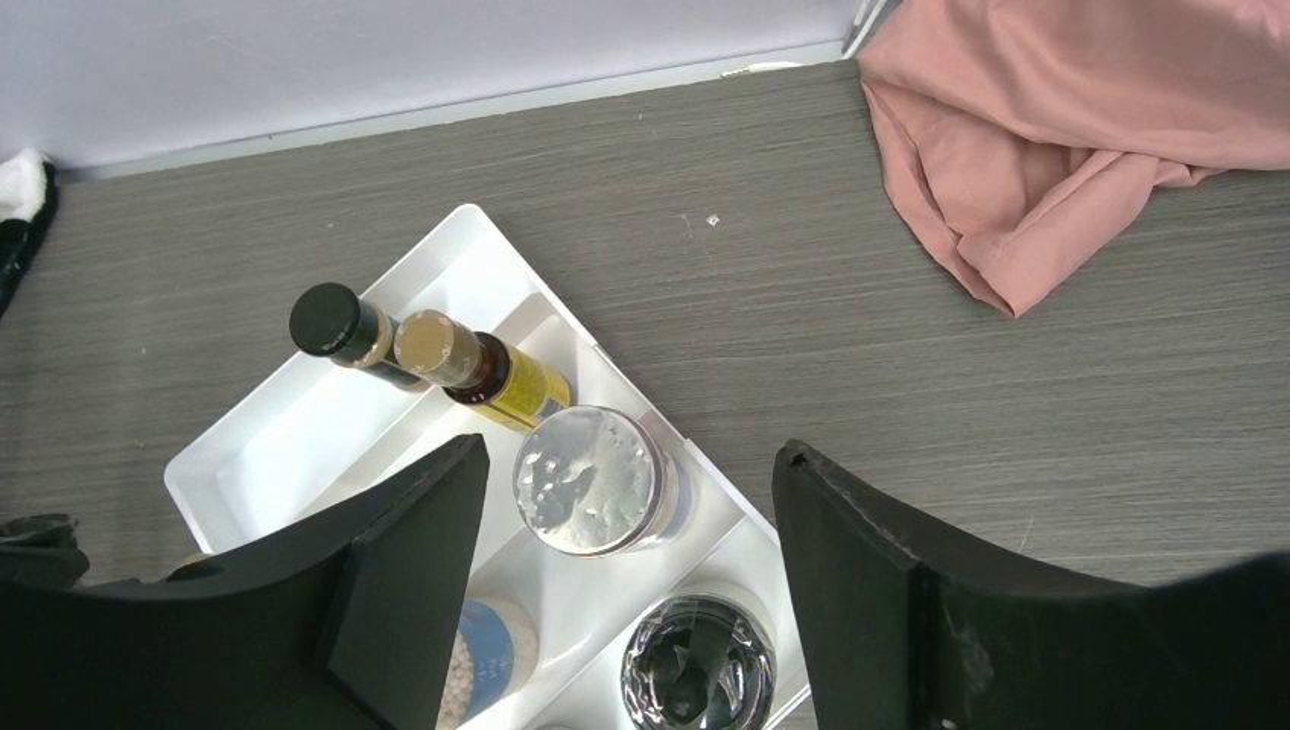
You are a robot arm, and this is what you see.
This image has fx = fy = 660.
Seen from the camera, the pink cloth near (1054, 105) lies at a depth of 0.340 meters.
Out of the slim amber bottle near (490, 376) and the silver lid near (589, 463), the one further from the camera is the slim amber bottle.
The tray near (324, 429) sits 0.447 meters from the camera.
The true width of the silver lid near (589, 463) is 0.058 meters.
